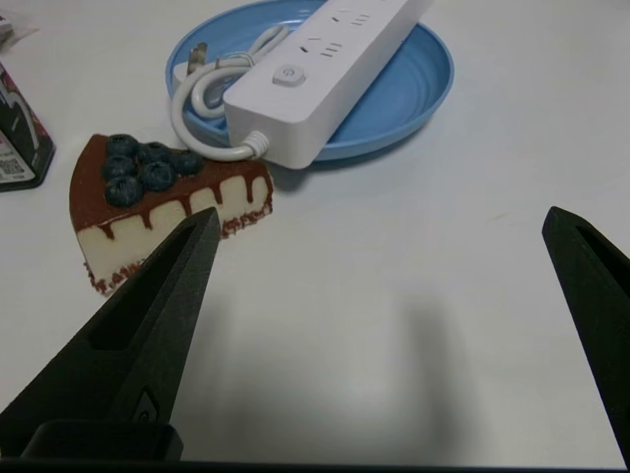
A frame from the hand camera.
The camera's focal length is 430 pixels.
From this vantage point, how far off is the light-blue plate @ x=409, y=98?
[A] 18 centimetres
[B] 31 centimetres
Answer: [B] 31 centimetres
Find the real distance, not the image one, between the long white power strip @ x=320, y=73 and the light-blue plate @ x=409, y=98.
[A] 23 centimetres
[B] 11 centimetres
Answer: [B] 11 centimetres
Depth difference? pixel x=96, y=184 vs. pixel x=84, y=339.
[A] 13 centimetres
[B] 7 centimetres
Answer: [A] 13 centimetres
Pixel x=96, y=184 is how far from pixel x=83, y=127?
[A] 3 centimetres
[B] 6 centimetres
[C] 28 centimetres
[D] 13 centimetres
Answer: [D] 13 centimetres
